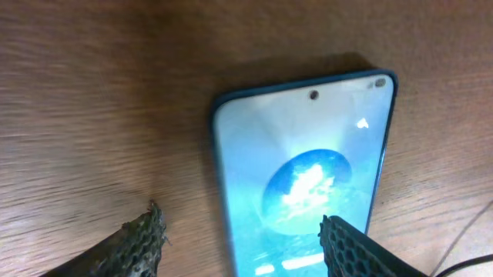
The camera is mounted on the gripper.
Side of the phone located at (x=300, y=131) with respect to the end effector: left or right? Tell me briefly.
Right, no doubt.
From the hand camera, give the phone's vertical offset from the gripper centerline. Roughly is fine. Tell me briefly.
Approximately 0.03 m up.
